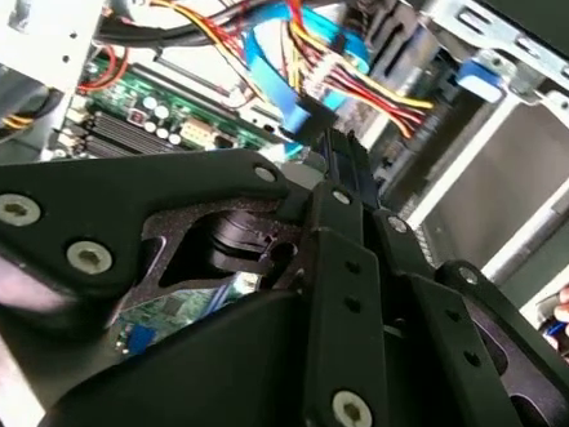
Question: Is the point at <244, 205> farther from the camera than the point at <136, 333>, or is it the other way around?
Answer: the point at <136, 333>

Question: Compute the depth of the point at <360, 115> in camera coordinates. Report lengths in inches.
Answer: approx. 9.7 in

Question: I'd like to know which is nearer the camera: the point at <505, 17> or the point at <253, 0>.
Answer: the point at <505, 17>

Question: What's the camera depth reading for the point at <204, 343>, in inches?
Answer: approx. 2.9 in

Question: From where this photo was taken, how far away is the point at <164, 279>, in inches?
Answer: approx. 4.1 in

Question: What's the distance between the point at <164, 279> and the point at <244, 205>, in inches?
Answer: approx. 0.9 in

